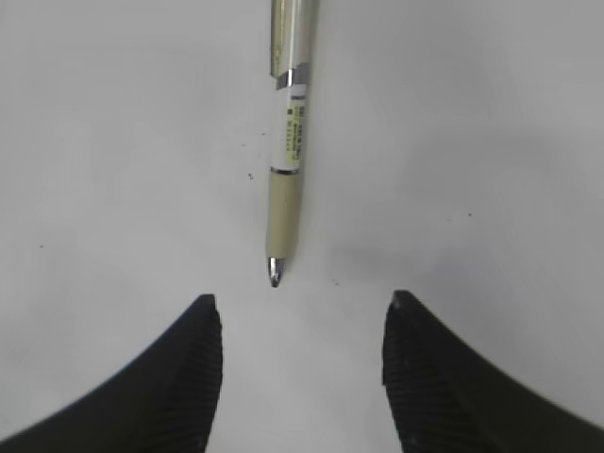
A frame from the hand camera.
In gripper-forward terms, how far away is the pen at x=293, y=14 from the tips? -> 9.1 cm
